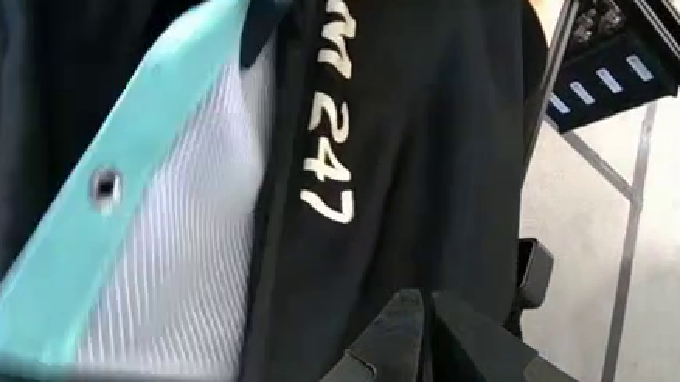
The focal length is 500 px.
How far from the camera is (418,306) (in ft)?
0.301

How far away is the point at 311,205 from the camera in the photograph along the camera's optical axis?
0.260 m

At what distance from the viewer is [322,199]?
26.4 cm

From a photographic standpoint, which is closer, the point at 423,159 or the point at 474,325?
the point at 474,325

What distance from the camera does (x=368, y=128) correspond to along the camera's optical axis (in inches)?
11.47

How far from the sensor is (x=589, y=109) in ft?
2.344

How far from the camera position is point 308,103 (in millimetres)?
275

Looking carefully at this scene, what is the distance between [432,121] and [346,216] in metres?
0.087

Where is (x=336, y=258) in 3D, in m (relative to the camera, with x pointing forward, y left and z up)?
(0.258, 0.002, -0.035)

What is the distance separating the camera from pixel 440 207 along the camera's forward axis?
11.41 inches

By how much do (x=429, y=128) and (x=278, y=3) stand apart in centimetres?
12.4

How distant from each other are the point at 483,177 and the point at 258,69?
0.144 m

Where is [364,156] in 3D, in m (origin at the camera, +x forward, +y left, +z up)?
(0.286, -0.014, 0.019)

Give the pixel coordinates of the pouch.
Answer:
(143, 235)

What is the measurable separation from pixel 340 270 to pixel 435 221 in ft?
0.220

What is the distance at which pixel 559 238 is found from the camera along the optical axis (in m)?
1.616
